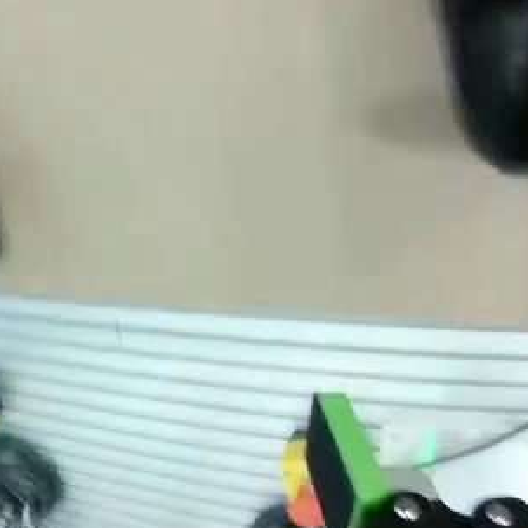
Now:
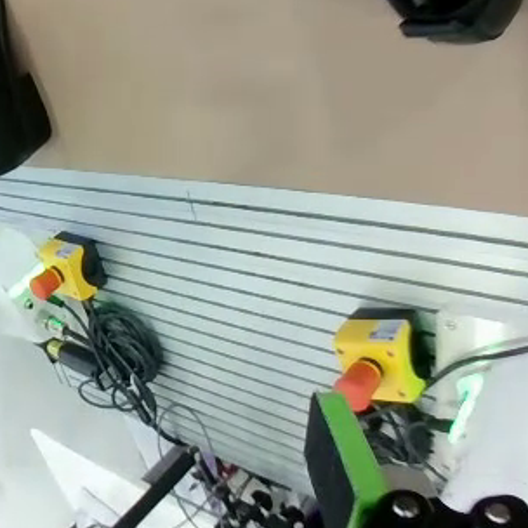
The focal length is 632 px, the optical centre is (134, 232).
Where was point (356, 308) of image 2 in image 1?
[293, 430]
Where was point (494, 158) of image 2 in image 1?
[498, 275]
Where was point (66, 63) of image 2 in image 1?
[35, 176]
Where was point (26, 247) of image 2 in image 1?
out of view
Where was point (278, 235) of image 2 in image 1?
[214, 362]
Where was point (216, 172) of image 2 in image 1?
[202, 297]
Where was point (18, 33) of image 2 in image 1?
out of view
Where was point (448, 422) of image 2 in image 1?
out of view
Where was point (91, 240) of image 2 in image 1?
out of view
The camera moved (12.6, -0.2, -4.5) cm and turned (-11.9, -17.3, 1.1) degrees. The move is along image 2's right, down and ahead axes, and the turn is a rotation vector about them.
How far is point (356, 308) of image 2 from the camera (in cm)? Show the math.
Match in image 1: (293, 430)
Lens distortion: too large to triangulate
Estimated depth ~ 63.5 cm
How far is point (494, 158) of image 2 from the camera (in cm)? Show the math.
Match in image 1: (498, 275)
Lens distortion: too large to triangulate
Estimated depth ~ 31.6 cm
